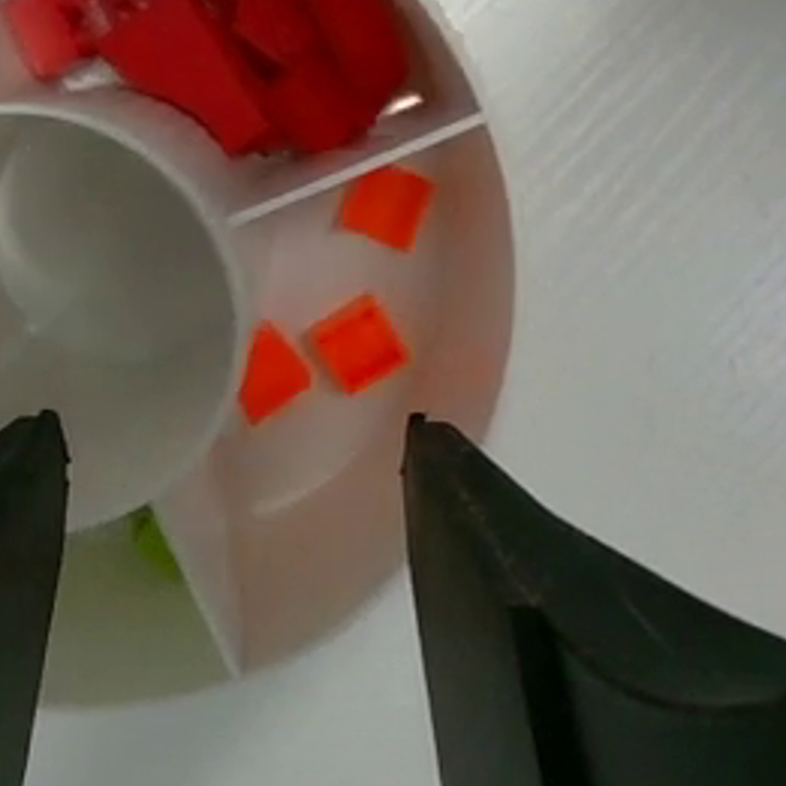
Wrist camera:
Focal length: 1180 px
**Question:** Please work out how wide the orange brick at pixel x=353, y=341 is.
**Answer:** 1.6 centimetres wide.

**Question:** Please report the distance between the lens and the orange brick at pixel x=353, y=341.
**Answer:** It's about 24.9 centimetres away.

